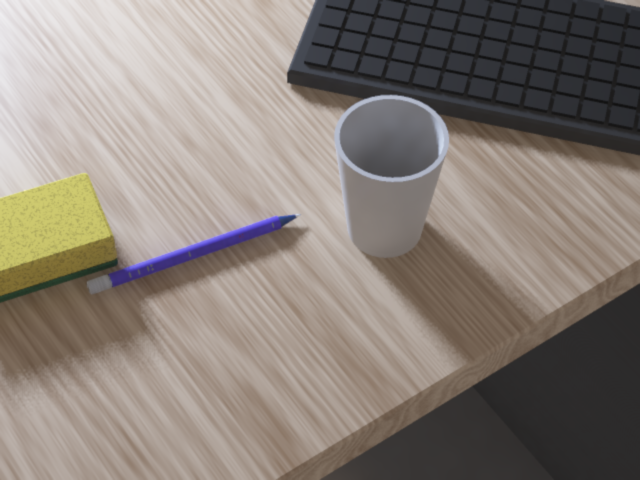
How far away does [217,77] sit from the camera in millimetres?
996

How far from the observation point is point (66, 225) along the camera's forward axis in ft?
2.89

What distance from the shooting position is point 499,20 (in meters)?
1.01

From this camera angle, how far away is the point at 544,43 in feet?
3.27

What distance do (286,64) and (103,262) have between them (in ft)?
0.69

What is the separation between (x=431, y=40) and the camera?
1.00 meters

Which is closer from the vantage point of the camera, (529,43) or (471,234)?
(471,234)

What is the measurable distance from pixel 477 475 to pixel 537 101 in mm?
894

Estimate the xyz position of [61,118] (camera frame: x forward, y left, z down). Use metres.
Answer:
(0.971, 0.174, -0.082)

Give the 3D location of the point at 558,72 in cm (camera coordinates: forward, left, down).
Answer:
(98.3, -16.3, -11.4)

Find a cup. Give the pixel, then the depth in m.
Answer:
(391, 152), 0.898 m

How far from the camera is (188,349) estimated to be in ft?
2.83

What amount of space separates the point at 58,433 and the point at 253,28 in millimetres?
345

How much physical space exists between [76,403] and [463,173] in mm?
294

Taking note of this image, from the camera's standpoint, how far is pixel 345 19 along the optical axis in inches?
39.84

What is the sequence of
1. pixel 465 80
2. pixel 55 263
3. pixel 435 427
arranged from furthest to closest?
pixel 435 427 > pixel 465 80 > pixel 55 263

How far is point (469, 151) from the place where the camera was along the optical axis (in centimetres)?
95.8

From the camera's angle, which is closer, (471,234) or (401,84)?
(471,234)
